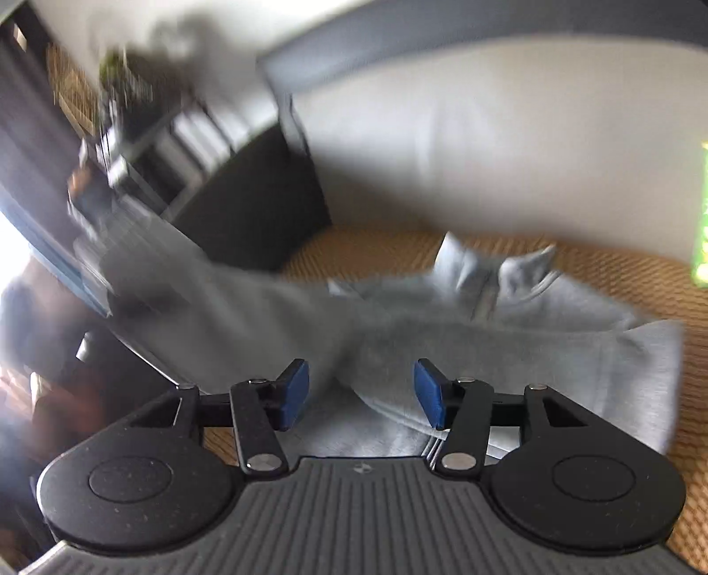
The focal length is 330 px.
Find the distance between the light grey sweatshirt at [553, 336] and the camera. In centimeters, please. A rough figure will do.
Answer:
31 cm
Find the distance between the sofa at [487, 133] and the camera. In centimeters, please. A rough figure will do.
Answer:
41 cm
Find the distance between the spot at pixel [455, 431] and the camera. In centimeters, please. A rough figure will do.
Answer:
7 cm
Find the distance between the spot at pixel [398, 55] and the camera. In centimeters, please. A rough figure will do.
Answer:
39 cm
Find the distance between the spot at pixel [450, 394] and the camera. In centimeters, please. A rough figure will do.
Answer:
9 cm
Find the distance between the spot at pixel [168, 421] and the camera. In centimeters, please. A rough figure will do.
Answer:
7 cm
